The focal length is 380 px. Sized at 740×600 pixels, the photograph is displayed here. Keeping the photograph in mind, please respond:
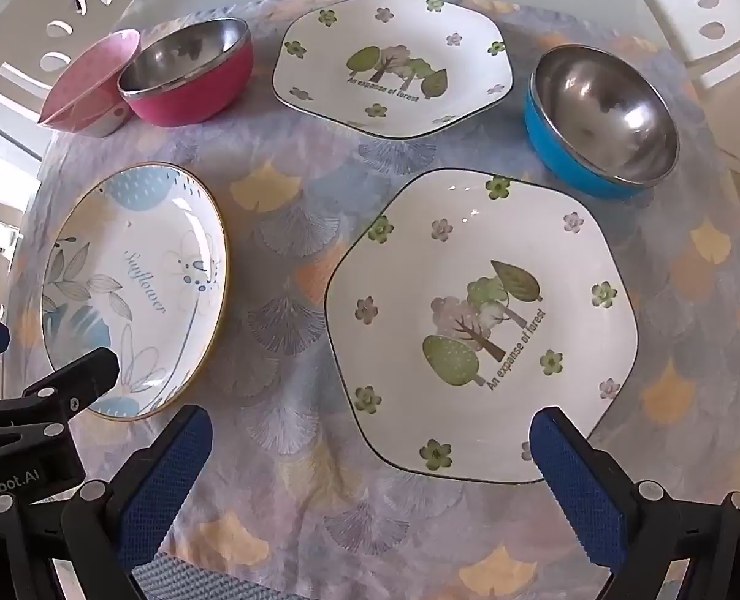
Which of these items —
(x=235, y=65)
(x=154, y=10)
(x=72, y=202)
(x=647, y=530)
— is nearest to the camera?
(x=647, y=530)

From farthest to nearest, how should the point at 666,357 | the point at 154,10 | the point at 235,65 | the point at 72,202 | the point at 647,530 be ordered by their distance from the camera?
the point at 154,10
the point at 72,202
the point at 235,65
the point at 666,357
the point at 647,530

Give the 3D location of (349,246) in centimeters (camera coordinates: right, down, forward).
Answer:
(-1.2, -3.2, 22.2)

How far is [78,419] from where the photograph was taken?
0.232 metres

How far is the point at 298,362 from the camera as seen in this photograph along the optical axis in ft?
0.707

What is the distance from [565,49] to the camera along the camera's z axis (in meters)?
0.178

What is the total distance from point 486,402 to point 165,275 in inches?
8.45

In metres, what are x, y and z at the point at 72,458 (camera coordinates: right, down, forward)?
(-0.094, 0.051, 0.085)

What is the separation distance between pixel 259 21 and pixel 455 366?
325mm

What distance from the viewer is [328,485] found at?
201 millimetres

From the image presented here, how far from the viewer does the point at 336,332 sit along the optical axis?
202 millimetres

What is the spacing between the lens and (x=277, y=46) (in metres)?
0.251

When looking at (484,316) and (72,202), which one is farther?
(72,202)

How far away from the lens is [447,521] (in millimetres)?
176

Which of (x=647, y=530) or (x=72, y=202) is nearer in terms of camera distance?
(x=647, y=530)

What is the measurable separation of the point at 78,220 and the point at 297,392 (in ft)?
0.738

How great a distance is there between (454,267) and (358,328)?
0.061 meters

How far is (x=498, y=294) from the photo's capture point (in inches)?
7.68

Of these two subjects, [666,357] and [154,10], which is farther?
[154,10]

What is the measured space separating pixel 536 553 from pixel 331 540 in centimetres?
11.9

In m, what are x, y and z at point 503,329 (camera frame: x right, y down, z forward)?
(0.071, 0.015, 0.192)

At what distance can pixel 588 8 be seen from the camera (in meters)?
0.241

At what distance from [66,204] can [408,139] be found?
0.994 ft
